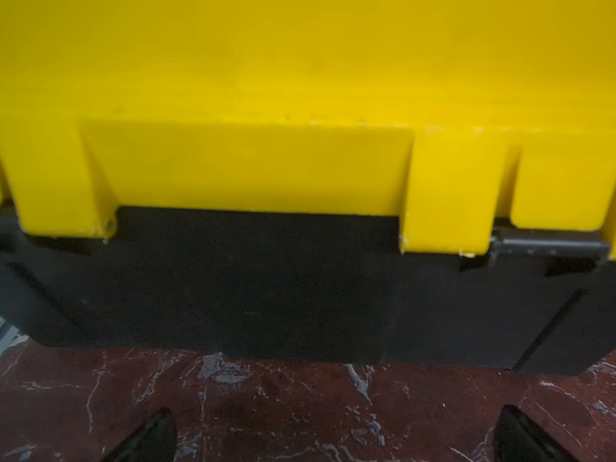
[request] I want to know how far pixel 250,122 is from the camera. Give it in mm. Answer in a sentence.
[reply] The picture puts pixel 250,122 at a depth of 77 mm.
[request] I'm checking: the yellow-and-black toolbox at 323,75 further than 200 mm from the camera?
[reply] nope
